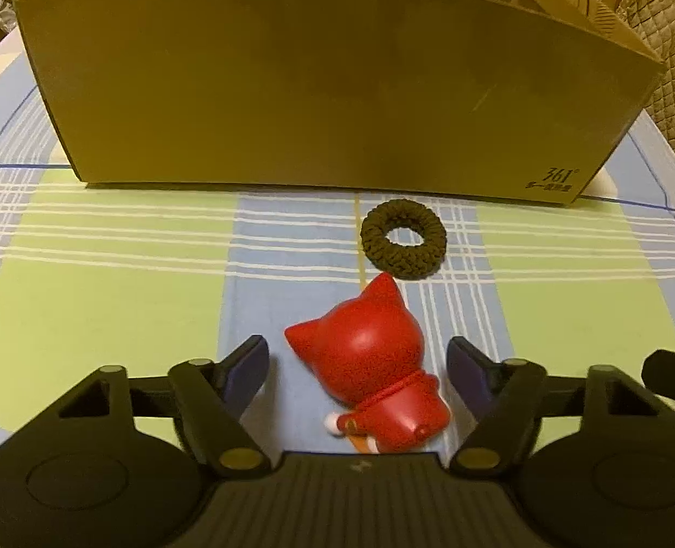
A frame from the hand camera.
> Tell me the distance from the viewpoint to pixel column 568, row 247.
237 millimeters
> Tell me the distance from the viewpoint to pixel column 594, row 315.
211 millimeters
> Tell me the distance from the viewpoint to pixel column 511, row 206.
248 millimeters
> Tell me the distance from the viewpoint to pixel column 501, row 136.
196 millimeters
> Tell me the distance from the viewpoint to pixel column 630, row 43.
164 millimeters
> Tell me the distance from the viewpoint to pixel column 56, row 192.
211 millimeters
